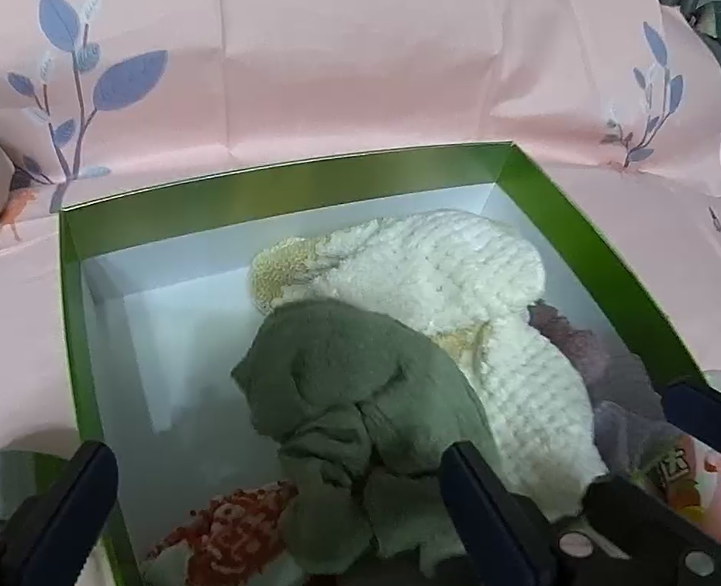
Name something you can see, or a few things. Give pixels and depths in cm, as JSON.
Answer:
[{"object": "green box", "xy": [73, 311], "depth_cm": 15.7}]

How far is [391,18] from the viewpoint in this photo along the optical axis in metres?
0.339

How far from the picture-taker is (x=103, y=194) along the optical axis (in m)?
0.301

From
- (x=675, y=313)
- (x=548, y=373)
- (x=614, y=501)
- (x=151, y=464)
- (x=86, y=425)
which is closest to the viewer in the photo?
(x=614, y=501)

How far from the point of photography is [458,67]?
1.259ft

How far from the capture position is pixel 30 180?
0.302 m

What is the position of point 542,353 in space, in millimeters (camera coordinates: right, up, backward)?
(69, -21, -169)

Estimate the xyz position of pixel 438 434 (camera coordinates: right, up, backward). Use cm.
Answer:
(2.5, -4.3, -14.3)

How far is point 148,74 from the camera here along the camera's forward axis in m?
0.292

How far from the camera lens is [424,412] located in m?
0.144

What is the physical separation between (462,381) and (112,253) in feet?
0.562

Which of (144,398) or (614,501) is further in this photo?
(144,398)

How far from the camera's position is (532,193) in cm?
28.8

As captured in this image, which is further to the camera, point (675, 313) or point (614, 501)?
point (675, 313)

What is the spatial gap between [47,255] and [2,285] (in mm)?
34

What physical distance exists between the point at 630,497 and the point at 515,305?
88mm

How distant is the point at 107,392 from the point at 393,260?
14.4 cm

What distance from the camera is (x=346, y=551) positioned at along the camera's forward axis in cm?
14.1
